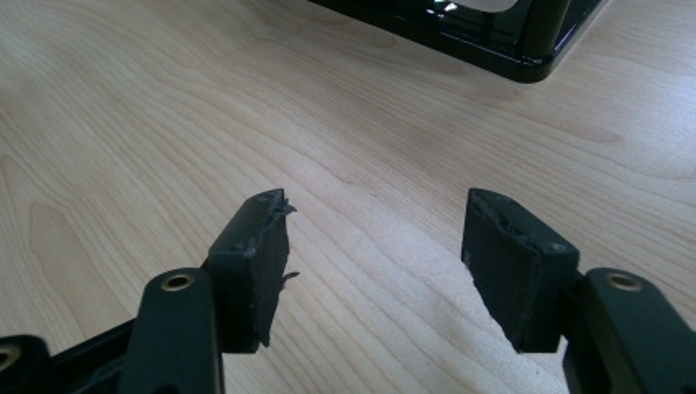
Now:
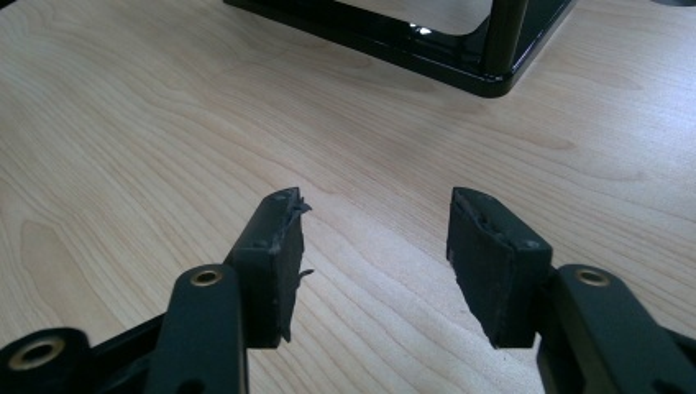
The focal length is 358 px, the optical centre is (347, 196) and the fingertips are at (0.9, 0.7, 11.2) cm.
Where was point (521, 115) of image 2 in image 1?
[560, 103]
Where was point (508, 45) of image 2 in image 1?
[550, 24]
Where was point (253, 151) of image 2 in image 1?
[268, 136]
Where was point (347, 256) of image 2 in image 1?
[366, 253]
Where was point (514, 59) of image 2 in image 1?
[557, 41]
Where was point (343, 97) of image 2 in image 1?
[365, 79]
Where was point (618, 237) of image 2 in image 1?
[668, 242]
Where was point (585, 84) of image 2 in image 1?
[635, 69]
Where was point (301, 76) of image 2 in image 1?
[319, 55]
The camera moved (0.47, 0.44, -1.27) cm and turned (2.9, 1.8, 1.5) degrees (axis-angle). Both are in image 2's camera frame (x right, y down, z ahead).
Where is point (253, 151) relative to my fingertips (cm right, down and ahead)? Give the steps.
In image 1: (268, 136)
Lens distortion: small
Corrected for the turn = (268, 136) rotated by (-2.9, -1.8, -1.5) degrees = (255, 156)
Shift in y = 156 - 151 = 5 px, too small to triangulate
Depth by eye ≈ 22.0 cm
Right of the camera = (x - centre x) · depth / focal length = (253 - 347) · 22.0 / 358 = -5.8 cm
Down from the camera = (y - centre y) · depth / focal length = (151 - 196) · 22.0 / 358 = -2.8 cm
From the fingertips = (right, down, depth) - fingertips = (-5.8, -2.8, 22.0) - (0.9, 0.7, 11.2) = (-6.7, -3.5, 10.8) cm
Between the fingers? no
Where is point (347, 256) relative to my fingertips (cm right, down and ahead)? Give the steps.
In image 1: (366, 253)
Lens distortion: small
Corrected for the turn = (366, 253) rotated by (-2.9, -1.8, -1.5) degrees = (357, 271)
Shift in y = 271 - 256 = 15 px
Pixels from centre = 271 - 196 = 75 px
Depth = (focal length · move down - pixels from centre · move ahead) / shift = (358 · 0.44 - 75 · (-1.27)) / 15 = (157.52 - (-95.25)) / 15 = 252.77 / 15 = 16.9 cm
Right of the camera = (x - centre x) · depth / focal length = (347 - 347) · 16.9 / 358 = 0.0 cm
Down from the camera = (y - centre y) · depth / focal length = (256 - 196) · 16.9 / 358 = 2.8 cm
From the fingertips = (right, down, depth) - fingertips = (0.0, 2.8, 16.9) - (0.9, 0.7, 11.2) = (-0.9, 2.1, 5.7) cm
Between the fingers? no
